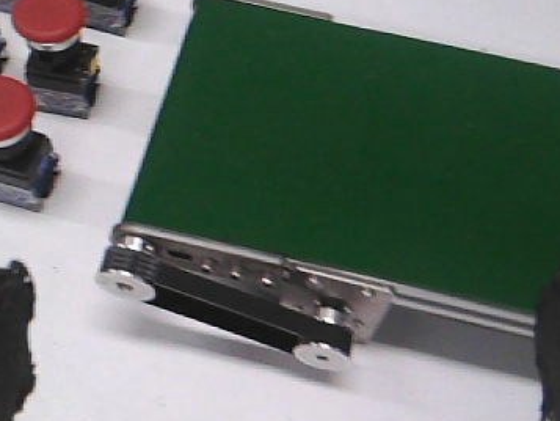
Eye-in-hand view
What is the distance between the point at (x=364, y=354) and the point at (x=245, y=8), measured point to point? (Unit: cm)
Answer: 20.0 cm
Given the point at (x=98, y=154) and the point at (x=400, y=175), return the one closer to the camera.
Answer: The point at (x=400, y=175)
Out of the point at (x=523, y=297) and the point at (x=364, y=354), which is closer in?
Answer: The point at (x=523, y=297)
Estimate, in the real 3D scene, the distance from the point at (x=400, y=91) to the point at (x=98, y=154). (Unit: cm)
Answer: 18.0 cm
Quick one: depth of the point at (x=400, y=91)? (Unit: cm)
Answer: 41.1 cm
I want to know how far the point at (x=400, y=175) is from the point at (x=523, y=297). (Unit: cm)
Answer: 8.1 cm
